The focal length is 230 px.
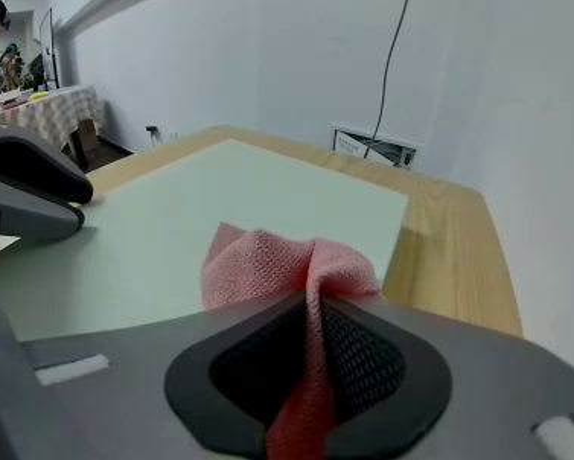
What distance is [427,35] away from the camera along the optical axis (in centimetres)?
41.1

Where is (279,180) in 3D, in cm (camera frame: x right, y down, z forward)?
(-0.8, -4.8, 22.3)

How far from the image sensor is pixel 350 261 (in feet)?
0.363

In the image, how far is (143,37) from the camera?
1.094 m

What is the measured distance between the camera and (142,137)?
169.5 centimetres

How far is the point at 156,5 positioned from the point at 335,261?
1.779m

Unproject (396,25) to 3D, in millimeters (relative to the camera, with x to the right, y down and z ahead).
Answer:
(307, -573, 442)

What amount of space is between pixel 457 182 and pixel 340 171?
1.237 feet

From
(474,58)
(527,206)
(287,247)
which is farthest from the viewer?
(474,58)

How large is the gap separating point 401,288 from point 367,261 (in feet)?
0.363

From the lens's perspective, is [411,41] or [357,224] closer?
[357,224]

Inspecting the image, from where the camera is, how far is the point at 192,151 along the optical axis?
411 mm

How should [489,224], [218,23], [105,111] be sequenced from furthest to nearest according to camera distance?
1. [105,111]
2. [218,23]
3. [489,224]

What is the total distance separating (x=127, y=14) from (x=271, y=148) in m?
1.891

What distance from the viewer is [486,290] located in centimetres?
18.3

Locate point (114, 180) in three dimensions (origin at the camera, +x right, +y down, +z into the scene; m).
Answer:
(-0.278, -0.066, 0.325)

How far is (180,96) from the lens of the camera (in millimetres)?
1211

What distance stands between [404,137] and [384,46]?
297 millimetres

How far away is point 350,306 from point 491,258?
237mm

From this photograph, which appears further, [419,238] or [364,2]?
[364,2]

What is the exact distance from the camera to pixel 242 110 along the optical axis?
1036mm

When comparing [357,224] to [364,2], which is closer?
[357,224]

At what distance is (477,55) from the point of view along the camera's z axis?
0.352 m
